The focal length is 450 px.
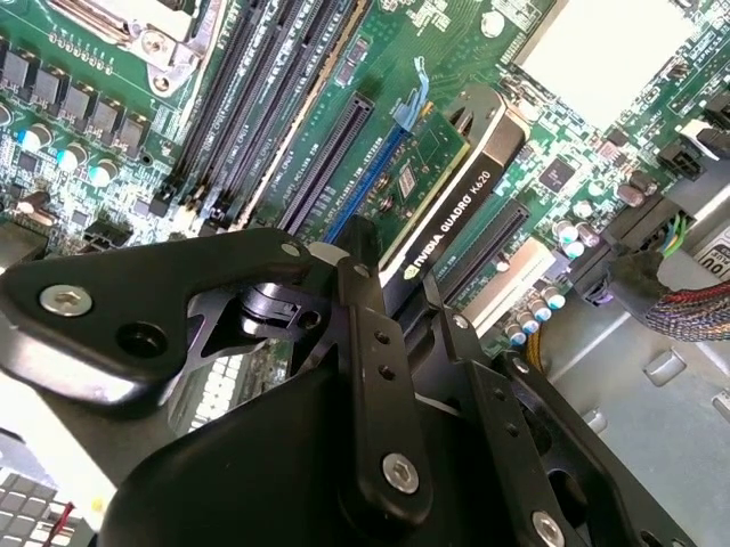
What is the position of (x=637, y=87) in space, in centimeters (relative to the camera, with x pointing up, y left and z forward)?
(6.9, -10.2, 16.7)

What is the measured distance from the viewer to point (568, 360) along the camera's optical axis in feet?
0.703

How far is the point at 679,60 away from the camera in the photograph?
0.170 m

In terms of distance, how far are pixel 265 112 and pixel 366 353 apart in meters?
0.126

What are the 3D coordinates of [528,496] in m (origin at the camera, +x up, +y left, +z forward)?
(-0.035, -0.026, 0.070)

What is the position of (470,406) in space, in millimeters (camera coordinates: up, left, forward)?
(-27, -22, 91)

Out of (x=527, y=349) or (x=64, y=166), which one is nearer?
(x=64, y=166)

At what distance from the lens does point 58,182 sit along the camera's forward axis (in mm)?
188

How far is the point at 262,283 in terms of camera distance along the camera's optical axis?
0.100 metres

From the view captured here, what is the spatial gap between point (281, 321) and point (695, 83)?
0.606 feet

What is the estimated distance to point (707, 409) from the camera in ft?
0.506

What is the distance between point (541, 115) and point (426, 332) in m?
0.109

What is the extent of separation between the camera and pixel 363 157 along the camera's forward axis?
0.610ft

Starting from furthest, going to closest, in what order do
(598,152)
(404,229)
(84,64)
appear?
(598,152) → (84,64) → (404,229)

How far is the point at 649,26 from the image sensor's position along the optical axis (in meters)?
0.159

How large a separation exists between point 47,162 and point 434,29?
0.162 meters

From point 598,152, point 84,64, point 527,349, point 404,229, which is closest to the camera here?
point 404,229

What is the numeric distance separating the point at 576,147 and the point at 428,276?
96 mm

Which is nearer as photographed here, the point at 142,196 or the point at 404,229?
the point at 404,229

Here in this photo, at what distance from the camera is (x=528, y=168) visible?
0.191 meters

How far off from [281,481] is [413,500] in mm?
18

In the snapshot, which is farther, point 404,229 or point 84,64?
point 84,64

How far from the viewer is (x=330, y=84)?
6.73 inches
